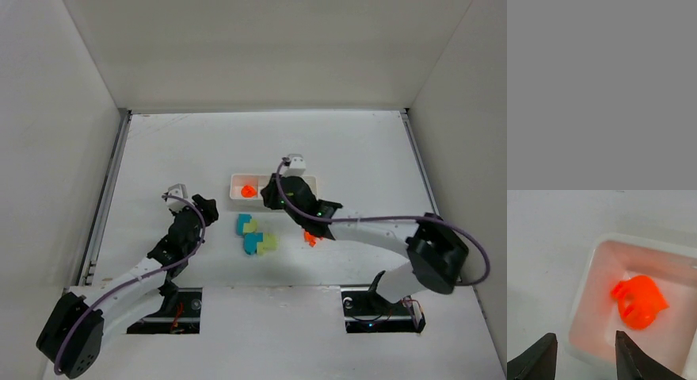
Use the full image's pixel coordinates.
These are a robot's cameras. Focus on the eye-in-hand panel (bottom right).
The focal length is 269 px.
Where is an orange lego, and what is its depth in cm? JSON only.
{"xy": [641, 302], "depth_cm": 23.4}
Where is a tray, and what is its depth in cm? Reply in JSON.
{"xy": [581, 302], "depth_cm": 20.6}
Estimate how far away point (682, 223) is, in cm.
24.3
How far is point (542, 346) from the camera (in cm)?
11.9
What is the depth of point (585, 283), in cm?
20.5
